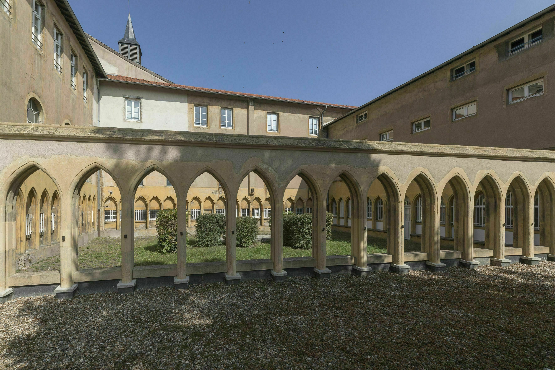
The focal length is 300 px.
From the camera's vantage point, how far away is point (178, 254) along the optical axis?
272 inches

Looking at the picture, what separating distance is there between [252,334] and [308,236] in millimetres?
7817

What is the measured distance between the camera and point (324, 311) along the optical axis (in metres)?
5.58

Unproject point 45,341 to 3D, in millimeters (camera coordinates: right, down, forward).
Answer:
(-3464, 2343, 4465)

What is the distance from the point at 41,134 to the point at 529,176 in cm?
1315

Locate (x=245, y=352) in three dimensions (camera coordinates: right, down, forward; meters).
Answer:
(-0.46, 2.36, 4.20)

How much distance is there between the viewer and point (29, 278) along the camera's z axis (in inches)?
249

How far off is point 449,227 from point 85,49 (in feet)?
61.9

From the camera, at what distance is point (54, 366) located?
3.87 m

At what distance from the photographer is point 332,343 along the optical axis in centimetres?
442

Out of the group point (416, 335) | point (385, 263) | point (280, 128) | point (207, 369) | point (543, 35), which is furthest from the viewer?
point (280, 128)

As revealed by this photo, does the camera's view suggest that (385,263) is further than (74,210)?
Yes

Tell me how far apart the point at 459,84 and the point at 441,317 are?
12432 mm

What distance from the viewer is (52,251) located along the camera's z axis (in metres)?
10.9

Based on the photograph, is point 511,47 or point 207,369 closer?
point 207,369

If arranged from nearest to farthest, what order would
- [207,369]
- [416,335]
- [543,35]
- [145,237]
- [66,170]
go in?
[207,369] < [416,335] < [66,170] < [543,35] < [145,237]

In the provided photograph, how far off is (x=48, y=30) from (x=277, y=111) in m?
13.7

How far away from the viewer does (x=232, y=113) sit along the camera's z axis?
67.1ft

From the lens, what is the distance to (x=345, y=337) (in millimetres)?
4602

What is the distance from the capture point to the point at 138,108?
1864cm

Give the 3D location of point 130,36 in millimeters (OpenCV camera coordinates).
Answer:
(-17175, -17368, 34906)

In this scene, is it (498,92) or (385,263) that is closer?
(385,263)

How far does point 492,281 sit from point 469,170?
10.4 feet
